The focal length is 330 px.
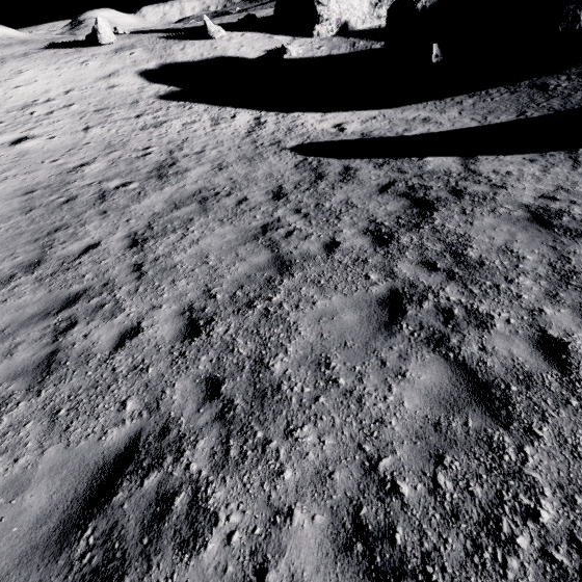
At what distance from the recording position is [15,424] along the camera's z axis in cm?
406

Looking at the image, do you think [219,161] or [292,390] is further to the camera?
[219,161]

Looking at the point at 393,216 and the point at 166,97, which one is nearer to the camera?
the point at 393,216

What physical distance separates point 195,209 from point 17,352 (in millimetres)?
5716

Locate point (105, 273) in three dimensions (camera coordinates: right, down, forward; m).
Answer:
(-3.88, -0.34, 7.07)

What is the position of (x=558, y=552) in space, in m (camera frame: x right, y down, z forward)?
(1.94, 1.90, 2.28)

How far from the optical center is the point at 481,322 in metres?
4.40

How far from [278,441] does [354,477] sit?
33.4 inches

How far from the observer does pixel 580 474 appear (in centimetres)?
267

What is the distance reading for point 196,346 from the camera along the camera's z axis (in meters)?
4.84

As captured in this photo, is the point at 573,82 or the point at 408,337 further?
the point at 573,82

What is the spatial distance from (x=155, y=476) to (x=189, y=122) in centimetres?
1961

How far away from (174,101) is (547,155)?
20992 mm

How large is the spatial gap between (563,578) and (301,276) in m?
4.75

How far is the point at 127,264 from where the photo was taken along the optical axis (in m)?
7.31

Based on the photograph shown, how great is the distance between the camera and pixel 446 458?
2961 mm

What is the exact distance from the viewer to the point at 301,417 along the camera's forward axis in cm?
357

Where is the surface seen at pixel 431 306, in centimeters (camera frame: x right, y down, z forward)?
(207, 23, 484)

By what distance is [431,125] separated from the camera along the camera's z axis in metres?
15.3

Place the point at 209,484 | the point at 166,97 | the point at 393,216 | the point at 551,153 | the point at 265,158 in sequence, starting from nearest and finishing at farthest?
the point at 209,484 → the point at 393,216 → the point at 551,153 → the point at 265,158 → the point at 166,97

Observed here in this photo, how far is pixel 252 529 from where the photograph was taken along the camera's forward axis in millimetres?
2735

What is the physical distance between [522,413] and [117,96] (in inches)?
1066

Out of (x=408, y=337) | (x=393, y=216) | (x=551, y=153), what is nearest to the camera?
(x=408, y=337)
